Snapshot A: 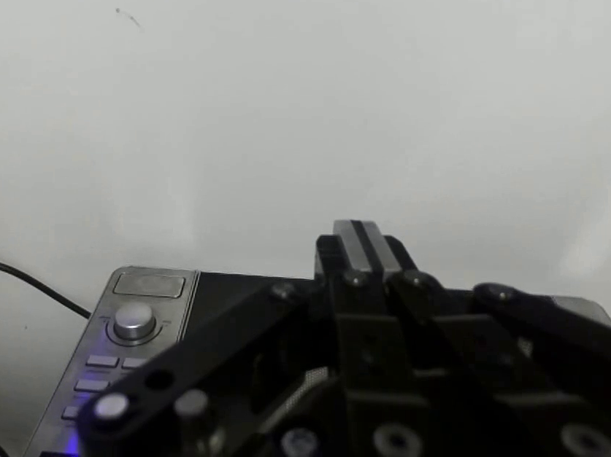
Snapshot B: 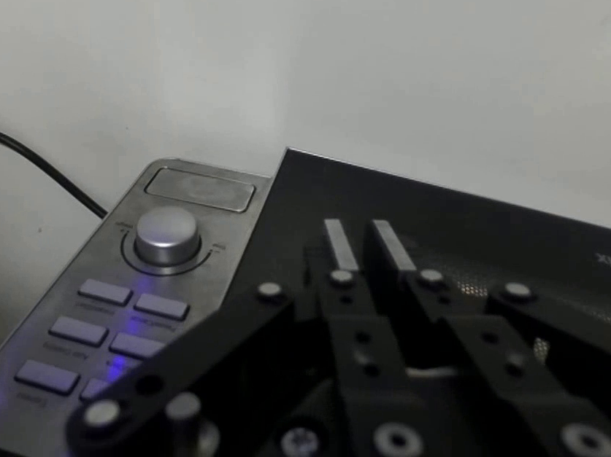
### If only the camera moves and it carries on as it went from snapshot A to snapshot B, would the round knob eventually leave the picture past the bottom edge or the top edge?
the top edge

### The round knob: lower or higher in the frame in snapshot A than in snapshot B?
lower

